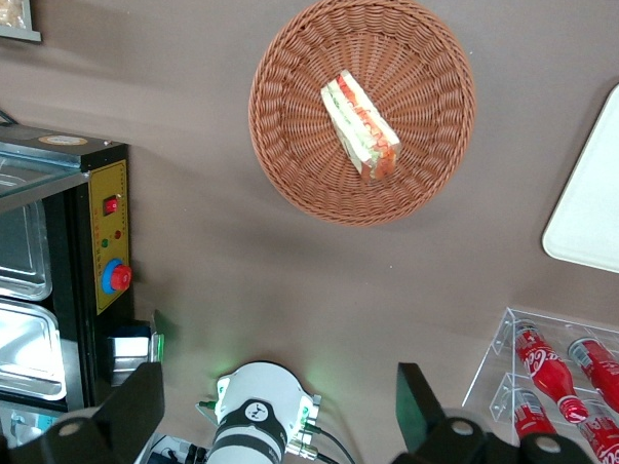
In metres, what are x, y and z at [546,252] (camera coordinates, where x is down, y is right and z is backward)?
(0.031, 0.363, -0.602)

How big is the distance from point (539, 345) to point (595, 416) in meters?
0.122

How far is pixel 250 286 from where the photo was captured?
2.290 feet

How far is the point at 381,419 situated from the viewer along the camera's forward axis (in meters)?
0.768

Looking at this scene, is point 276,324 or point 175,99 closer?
point 175,99

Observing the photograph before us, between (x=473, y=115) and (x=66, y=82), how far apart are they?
0.595m

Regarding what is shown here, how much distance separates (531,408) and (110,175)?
0.706 m

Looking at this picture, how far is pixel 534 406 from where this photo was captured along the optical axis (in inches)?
22.54

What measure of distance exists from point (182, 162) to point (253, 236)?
16.2 centimetres

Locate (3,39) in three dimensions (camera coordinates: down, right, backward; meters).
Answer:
(-0.285, -0.453, -0.600)

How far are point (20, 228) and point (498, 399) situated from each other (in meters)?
0.833

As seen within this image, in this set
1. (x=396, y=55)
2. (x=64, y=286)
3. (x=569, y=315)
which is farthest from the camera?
(x=569, y=315)

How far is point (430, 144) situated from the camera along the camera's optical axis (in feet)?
1.840

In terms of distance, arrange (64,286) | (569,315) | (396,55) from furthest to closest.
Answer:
1. (569,315)
2. (64,286)
3. (396,55)

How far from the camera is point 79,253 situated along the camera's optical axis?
1.839 ft

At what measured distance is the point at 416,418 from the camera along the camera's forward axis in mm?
117

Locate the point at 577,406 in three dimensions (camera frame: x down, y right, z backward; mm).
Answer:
(227, 349, -507)

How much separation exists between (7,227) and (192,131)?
12.11 inches

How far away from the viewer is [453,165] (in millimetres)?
531

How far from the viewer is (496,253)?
620 mm

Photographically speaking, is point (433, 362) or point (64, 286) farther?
point (433, 362)

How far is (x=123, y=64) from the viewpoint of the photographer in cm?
59.0

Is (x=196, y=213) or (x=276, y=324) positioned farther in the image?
(x=276, y=324)
